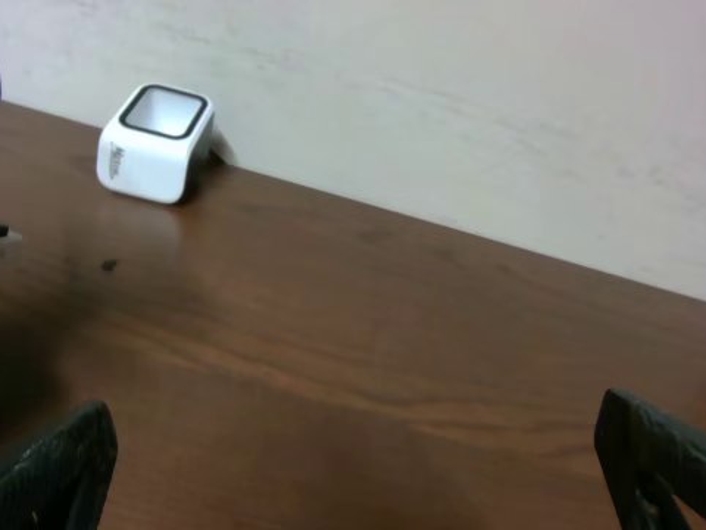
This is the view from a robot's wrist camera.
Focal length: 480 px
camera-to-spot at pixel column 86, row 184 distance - 478 millimeters
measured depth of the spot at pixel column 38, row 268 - 354 millimeters
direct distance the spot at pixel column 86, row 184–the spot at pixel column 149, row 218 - 86 millimeters
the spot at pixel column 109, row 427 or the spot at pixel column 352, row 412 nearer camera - The spot at pixel column 109, row 427
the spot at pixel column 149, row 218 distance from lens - 455 millimeters
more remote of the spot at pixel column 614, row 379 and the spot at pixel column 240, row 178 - The spot at pixel column 240, row 178
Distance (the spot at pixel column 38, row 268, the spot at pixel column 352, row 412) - 258 millimeters
